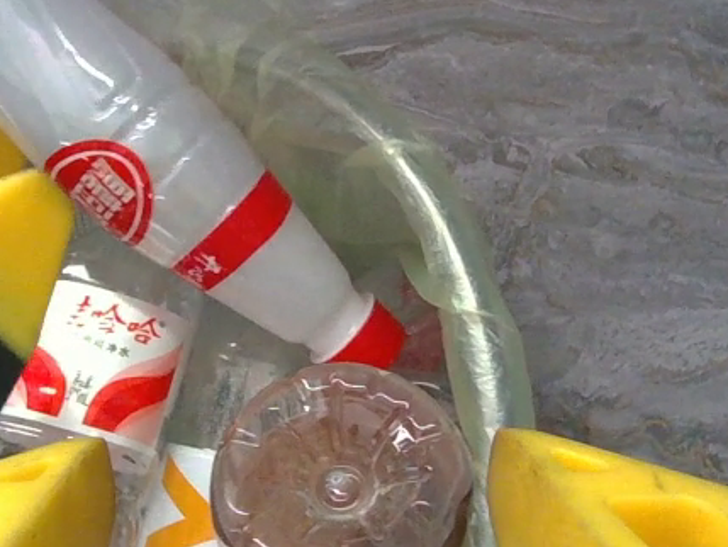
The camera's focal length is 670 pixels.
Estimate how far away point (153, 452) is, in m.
0.222
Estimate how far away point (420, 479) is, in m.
0.131
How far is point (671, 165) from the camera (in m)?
0.412
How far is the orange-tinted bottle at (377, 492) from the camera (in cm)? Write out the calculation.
Physical span ≈ 5.3 cm
Edge pixels: (211, 492), (469, 492)
Apparent span = 469 - 211 = 258 px
Distance from the camera = focal length * physical span / apparent span = 670 * 5.3 / 258 = 13.8 cm
